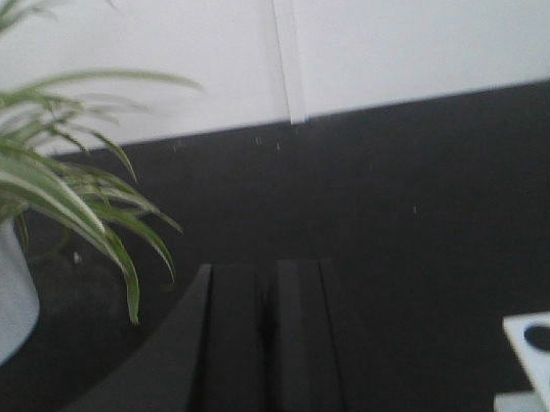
### Tell which is farther away: point 360,275 or point 310,162. Format: JSON
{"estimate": "point 310,162"}

### Tell which is farther away: point 308,96 or point 46,101. Format: JSON
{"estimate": "point 308,96"}

### What's the distance from my viewpoint to point 261,56 in millimeters? Format: JSON
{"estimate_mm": 735}

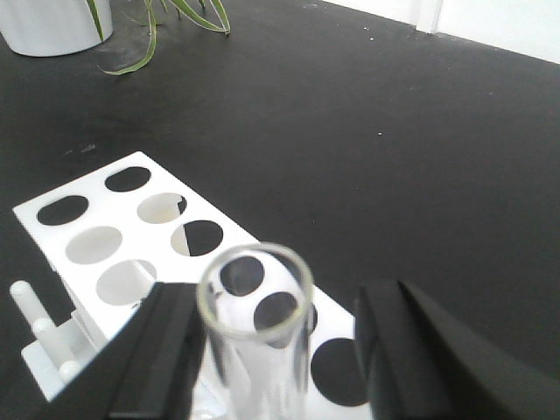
### Tell which is farther away: point 340,33 or point 549,322. Format: JSON
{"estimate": "point 340,33"}

### Tell which is farther away: point 410,64 or point 556,274. Format: JSON
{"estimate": "point 410,64"}

### What's the distance from my viewpoint to point 56,94 in millimeters? Format: JSON
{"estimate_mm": 500}

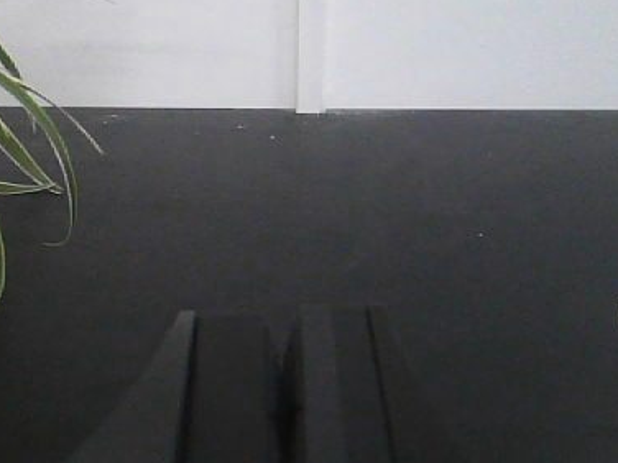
### Tell which is farther away: point 308,299 or point 142,403. Format: JSON
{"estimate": "point 308,299"}

### Tell which is farther away: point 175,352 or point 497,248. Format: JSON
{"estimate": "point 497,248"}

### What's the distance from my viewpoint to point 355,179 in millimeters? Format: JSON
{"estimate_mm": 644}

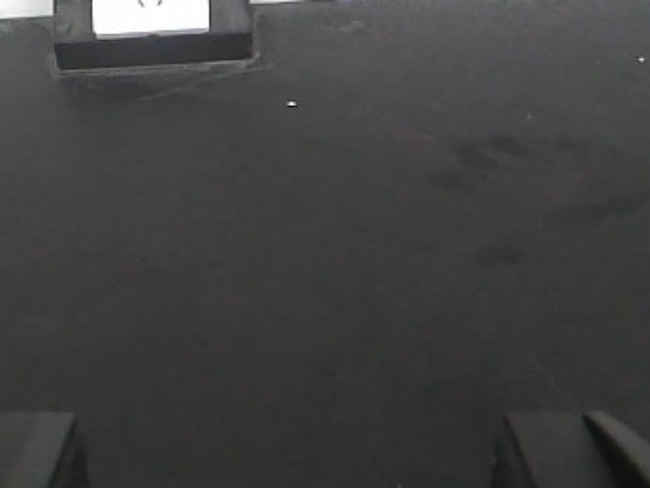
### Tell which is farther away: point 422,242 or point 503,16. Format: JSON
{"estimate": "point 503,16"}

### What's the distance from my viewpoint to point 147,366 in millimeters? Format: JSON
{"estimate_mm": 474}

